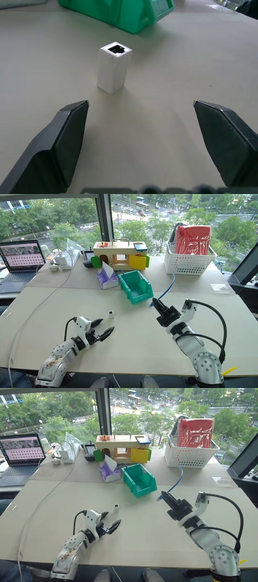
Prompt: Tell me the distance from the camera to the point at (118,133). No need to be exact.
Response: Roughly 106 mm from the viewpoint.

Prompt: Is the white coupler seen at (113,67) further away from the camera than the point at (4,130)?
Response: yes

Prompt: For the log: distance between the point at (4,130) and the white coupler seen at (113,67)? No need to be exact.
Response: Looks like 77 mm.

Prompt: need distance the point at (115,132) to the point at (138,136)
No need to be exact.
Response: Around 16 mm, point to point.

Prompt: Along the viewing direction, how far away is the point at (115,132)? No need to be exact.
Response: The point at (115,132) sits about 106 mm away.

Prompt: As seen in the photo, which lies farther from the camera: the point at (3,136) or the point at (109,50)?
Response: I think the point at (109,50).

